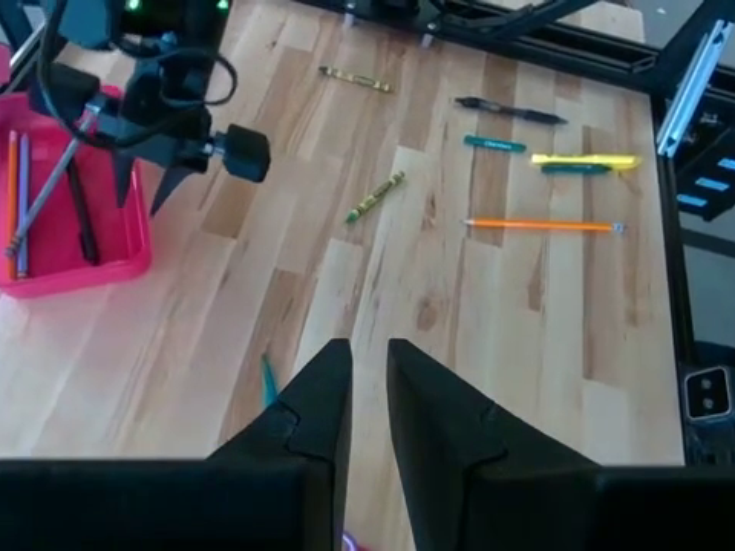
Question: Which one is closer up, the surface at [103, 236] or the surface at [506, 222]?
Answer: the surface at [103, 236]

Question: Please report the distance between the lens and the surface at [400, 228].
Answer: approximately 52.4 cm

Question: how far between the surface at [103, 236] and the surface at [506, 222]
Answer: approximately 41.2 cm

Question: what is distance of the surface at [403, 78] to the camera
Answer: approximately 63.0 cm

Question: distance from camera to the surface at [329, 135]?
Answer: approximately 56.6 cm

